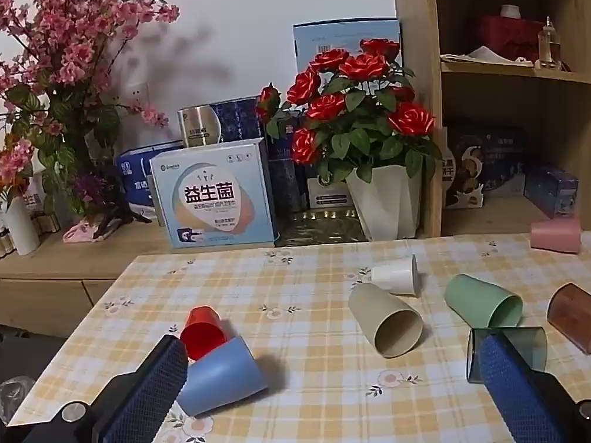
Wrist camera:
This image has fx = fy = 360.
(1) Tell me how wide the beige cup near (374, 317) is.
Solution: 6.3 cm
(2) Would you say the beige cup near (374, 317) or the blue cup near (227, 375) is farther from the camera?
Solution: The beige cup
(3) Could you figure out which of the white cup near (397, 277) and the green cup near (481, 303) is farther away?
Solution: The white cup
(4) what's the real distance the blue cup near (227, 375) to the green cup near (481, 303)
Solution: 32.7 cm
